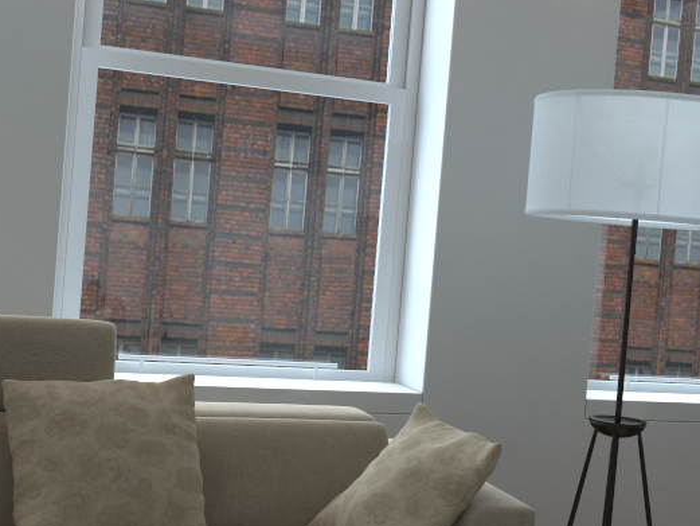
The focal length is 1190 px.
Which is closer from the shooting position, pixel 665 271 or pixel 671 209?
pixel 671 209

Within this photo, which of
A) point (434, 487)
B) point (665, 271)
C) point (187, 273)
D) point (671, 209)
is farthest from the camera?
point (665, 271)

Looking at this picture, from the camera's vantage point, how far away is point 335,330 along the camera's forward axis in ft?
15.5

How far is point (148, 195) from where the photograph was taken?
449cm

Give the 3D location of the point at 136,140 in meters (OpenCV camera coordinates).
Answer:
(-0.78, -0.45, 4.47)

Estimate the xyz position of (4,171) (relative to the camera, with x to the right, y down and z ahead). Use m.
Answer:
(-1.13, -0.30, 4.02)

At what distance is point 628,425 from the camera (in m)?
3.63

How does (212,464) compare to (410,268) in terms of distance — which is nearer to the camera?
(212,464)

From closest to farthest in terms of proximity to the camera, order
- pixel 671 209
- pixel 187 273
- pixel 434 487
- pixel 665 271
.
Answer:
pixel 434 487 → pixel 671 209 → pixel 187 273 → pixel 665 271

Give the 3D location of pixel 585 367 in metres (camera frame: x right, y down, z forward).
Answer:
(0.93, 0.42, 4.67)

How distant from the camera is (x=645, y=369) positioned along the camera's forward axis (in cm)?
514

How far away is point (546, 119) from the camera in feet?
11.8

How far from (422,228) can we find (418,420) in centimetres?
133

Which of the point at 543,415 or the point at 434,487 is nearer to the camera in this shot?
the point at 434,487

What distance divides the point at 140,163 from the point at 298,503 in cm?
164

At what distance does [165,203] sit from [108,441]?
60.5 inches

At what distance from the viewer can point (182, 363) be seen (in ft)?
14.9

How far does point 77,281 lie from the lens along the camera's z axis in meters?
4.43

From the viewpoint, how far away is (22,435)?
3.15 meters

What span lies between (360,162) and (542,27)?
0.88 m

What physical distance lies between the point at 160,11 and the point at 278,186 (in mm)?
780

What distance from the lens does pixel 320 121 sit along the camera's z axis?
15.3 feet

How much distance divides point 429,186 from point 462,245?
0.27 meters
